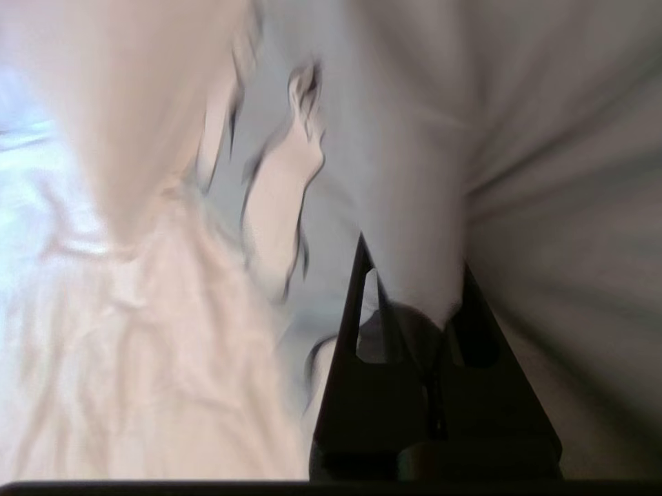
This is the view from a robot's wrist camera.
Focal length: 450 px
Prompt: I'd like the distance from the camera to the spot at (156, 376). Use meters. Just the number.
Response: 0.624

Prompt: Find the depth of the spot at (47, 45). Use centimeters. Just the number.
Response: 64.9

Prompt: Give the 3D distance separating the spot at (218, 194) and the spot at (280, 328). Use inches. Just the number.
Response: 8.1

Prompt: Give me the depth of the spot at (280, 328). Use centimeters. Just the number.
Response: 51.0

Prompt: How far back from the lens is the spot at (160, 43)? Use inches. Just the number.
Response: 22.6

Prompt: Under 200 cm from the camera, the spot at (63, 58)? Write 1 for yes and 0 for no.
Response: 1

